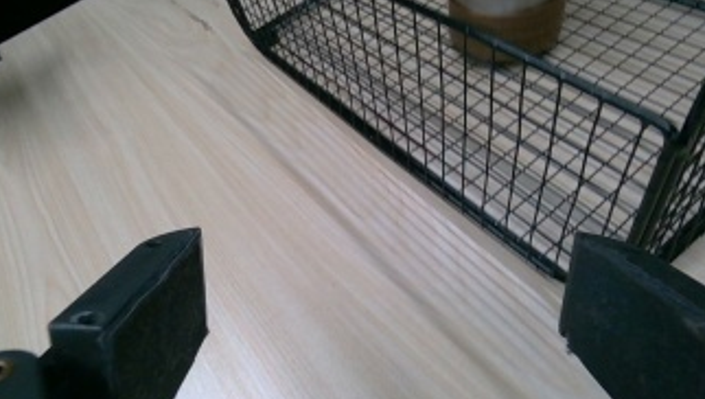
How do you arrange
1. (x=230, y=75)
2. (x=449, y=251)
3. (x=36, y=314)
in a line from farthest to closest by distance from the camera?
(x=230, y=75) > (x=36, y=314) > (x=449, y=251)

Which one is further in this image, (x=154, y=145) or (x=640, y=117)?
(x=154, y=145)

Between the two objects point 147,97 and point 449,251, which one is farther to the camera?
point 147,97

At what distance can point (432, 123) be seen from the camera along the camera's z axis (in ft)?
0.94

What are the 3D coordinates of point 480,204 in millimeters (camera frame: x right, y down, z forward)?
(65, 3, 244)

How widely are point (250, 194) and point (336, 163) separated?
0.05 metres

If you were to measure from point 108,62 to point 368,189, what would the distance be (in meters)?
0.30

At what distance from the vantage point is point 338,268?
24.0 cm

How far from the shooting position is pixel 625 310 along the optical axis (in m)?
0.08

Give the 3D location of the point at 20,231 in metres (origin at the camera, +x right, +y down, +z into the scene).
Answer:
(-0.221, 0.021, 0.307)

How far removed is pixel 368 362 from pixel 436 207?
0.291ft

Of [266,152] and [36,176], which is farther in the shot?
[36,176]

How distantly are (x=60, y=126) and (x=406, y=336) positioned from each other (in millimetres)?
329

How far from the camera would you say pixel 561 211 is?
0.764 feet

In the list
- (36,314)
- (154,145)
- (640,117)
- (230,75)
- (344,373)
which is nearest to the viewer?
(640,117)

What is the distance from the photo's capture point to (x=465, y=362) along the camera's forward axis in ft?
0.65

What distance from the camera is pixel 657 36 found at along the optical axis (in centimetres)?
29.3

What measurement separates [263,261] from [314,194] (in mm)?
49

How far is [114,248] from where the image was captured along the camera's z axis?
0.923 feet

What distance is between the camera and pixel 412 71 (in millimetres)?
322

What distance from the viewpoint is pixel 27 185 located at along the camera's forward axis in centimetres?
33.6

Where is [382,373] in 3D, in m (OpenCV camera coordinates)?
(0.013, 0.075, 0.203)

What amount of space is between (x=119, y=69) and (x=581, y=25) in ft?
1.19
